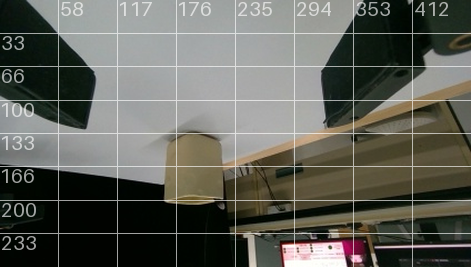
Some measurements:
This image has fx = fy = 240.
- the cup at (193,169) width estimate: 9.7 cm
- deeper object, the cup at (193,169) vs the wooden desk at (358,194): the wooden desk
